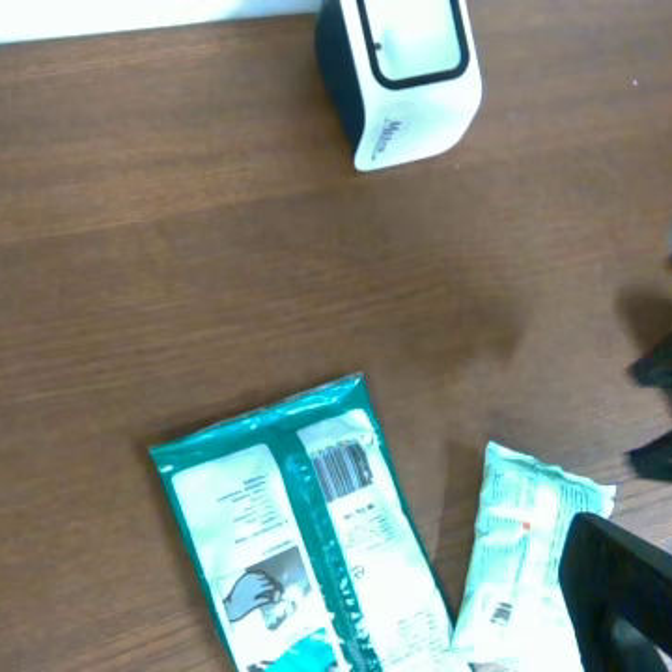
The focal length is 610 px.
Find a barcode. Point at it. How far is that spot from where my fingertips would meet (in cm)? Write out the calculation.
Where the fingertips would meet: pixel (261, 552), depth: about 9.5 cm
Barcode: pixel (342, 463), depth: about 36.8 cm
Ahead = object depth - fingertip depth = 36.8 - 9.5 = 27.3 cm
Right of the fingertips: about 4.7 cm
Down from the fingertips: about 4.3 cm
Straight-line distance = sqrt(ahead^2 + right^2 + down^2) = sqrt(27.3^2 + 4.7^2 + 4.3^2) = 28.0 cm
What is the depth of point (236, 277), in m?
0.41
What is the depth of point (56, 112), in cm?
41.3
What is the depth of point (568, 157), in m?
0.48
